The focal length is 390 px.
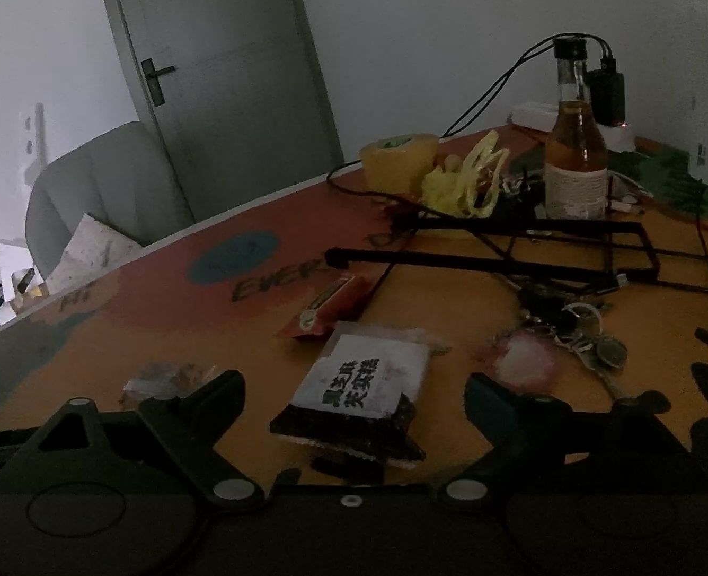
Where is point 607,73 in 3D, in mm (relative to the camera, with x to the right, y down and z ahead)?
(290, -243, 336)

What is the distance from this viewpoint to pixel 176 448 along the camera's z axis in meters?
0.067

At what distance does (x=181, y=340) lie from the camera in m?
0.269

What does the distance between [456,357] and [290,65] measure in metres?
1.801

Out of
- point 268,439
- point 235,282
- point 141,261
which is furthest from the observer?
point 141,261

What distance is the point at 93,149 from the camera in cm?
85.1

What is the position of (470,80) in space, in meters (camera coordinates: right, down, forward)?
(0.259, -0.460, 0.770)

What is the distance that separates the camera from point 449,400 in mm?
179

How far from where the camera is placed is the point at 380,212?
1.180 ft

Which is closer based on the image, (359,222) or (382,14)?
(359,222)

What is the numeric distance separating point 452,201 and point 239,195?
169.9cm

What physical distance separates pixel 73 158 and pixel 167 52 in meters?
0.876

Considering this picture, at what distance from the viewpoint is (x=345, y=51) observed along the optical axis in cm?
131.9

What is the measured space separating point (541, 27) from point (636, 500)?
0.719m

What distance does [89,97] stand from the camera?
132.8 centimetres

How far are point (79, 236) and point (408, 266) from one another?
922 mm

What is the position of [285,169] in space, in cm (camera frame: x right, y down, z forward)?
(-33.0, -57.3, 185.0)

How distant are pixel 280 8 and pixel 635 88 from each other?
162.1 cm

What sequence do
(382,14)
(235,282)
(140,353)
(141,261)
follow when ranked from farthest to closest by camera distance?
(382,14) > (141,261) > (235,282) > (140,353)

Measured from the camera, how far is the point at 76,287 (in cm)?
41.2

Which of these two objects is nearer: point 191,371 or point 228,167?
point 191,371

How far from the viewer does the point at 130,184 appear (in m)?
0.873

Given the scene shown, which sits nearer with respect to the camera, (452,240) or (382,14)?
(452,240)
